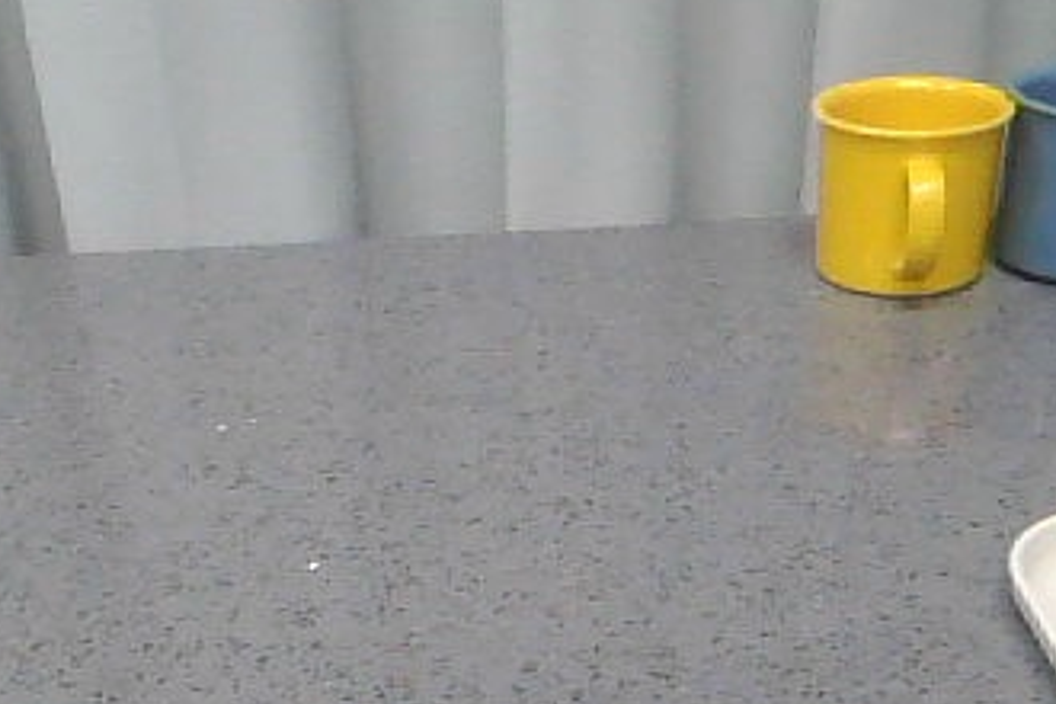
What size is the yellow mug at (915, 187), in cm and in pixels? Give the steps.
True size: about 6.6 cm
Opposite edges: (820, 187), (996, 187)
Size in the image = 996 - 820 = 176 px
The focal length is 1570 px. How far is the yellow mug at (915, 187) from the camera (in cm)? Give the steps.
Distance from the camera = focal length * true size / size in the image = 1570 * 6.6 / 176 = 58.9 cm
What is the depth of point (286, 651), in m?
0.432
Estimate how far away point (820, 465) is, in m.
0.510
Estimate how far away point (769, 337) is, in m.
0.598
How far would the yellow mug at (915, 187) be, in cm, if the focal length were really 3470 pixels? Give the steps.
Distance from the camera = focal length * true size / size in the image = 3470 * 6.6 / 176 = 130.1 cm
